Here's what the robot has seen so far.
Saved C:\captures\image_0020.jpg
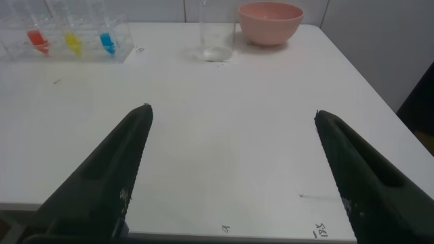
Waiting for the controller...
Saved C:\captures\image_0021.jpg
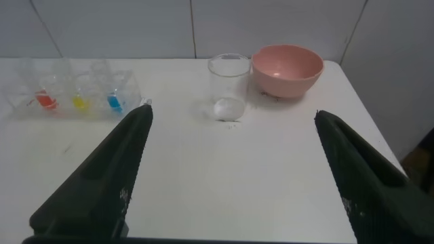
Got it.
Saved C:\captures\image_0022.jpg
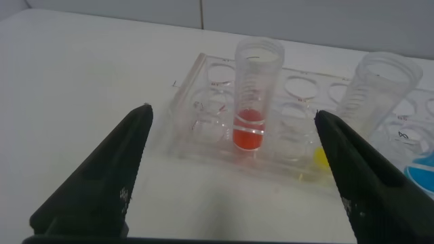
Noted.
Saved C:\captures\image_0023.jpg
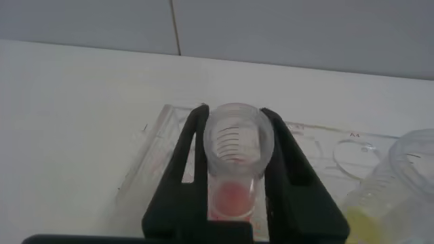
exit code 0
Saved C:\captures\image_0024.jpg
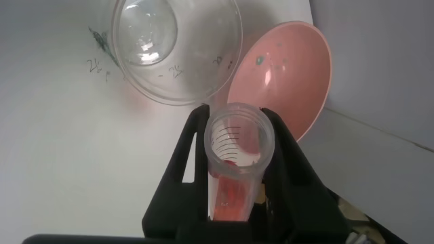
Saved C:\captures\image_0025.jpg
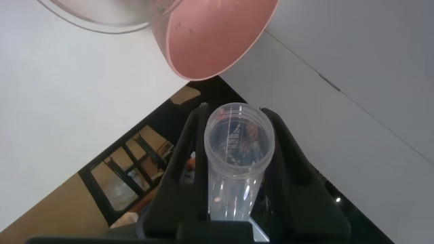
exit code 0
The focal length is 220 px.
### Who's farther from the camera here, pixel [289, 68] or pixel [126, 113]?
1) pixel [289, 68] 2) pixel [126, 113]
1)

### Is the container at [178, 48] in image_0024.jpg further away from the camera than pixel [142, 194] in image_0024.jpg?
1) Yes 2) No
2)

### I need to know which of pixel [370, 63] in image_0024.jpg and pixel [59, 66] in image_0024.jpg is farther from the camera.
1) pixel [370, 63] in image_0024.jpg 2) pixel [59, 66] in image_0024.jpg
1)

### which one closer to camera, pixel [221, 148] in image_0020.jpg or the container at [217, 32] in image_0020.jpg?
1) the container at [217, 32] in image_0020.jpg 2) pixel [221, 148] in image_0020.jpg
2)

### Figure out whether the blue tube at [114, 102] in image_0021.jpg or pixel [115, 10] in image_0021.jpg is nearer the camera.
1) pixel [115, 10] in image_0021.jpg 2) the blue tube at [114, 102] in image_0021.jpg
2)

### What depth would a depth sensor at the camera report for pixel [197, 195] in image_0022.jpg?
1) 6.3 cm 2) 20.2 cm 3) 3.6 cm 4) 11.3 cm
2)

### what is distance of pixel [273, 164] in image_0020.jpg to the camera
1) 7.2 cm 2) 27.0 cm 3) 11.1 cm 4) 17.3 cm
2)

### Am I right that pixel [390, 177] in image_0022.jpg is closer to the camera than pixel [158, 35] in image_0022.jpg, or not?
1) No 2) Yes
2)

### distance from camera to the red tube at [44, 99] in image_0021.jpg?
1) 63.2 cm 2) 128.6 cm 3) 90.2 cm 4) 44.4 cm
4)

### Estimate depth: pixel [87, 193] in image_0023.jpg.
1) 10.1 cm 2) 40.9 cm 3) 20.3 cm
3)

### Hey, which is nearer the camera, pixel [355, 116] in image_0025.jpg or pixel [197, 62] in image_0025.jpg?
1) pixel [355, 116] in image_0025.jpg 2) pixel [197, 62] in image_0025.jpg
2)

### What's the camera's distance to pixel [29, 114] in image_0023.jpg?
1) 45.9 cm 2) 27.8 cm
2)

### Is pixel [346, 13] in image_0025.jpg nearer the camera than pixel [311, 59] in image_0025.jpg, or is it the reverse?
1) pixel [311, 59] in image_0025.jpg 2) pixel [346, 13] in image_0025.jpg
2)

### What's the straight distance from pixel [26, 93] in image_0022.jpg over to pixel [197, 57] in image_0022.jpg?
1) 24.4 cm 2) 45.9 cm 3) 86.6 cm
1)

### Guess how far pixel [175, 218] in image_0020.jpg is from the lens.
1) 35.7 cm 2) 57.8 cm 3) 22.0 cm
3)

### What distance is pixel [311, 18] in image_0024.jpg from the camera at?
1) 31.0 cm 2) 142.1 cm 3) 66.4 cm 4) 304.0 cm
1)

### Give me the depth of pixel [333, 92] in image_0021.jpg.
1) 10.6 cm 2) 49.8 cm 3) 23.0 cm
2)

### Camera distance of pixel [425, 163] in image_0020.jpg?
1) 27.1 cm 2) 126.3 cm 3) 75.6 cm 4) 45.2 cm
1)

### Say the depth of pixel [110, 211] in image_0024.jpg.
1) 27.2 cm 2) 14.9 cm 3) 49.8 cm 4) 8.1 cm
1)

